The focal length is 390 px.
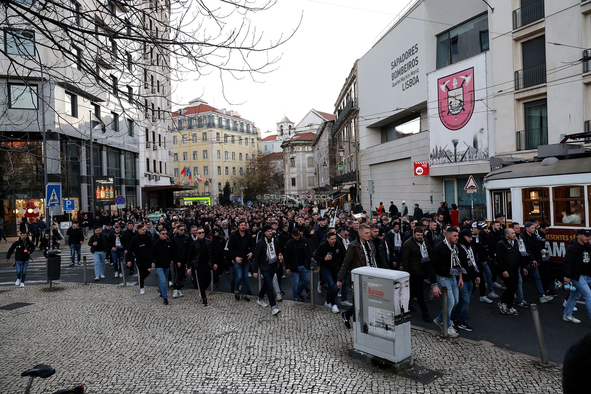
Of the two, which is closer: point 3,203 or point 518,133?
point 518,133

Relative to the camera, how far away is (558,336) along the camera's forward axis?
6496 mm

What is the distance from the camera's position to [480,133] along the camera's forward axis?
22656 mm

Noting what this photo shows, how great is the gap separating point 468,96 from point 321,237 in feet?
55.7

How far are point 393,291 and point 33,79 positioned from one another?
26.6ft

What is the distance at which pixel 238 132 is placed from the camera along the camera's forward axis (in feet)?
258

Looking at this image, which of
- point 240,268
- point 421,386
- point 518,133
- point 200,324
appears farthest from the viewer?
point 518,133

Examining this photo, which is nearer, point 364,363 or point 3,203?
point 364,363

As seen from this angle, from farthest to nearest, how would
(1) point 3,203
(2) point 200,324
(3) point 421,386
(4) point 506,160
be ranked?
(1) point 3,203
(4) point 506,160
(2) point 200,324
(3) point 421,386

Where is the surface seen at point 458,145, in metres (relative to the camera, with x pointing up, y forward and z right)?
(3.16, 24.17, 10.09)

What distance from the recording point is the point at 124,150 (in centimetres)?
3822

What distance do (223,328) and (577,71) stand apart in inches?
786

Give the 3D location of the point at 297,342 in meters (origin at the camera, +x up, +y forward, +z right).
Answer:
(-2.43, 6.51, 0.04)

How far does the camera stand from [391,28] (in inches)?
1228

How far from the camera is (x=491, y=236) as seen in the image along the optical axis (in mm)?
9703

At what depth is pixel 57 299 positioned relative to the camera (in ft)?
33.5

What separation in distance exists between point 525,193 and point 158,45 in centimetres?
1124

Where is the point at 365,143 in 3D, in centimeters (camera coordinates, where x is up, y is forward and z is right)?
(517, 3769, 674)

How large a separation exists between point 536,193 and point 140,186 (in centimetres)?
4018

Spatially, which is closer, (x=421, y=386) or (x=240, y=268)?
(x=421, y=386)

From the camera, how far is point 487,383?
4.92 m

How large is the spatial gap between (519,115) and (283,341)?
20.1 metres

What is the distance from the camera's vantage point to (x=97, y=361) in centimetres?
606
